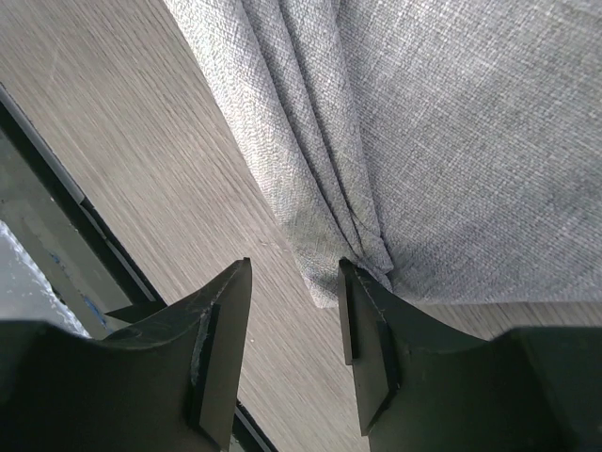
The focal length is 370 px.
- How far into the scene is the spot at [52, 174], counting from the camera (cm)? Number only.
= 27.6
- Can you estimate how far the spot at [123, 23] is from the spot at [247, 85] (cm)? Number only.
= 8.5
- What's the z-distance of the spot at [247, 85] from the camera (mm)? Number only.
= 123
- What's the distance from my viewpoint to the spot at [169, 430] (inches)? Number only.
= 2.7
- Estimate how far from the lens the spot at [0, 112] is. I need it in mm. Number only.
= 268
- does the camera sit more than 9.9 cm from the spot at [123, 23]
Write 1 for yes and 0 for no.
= 1
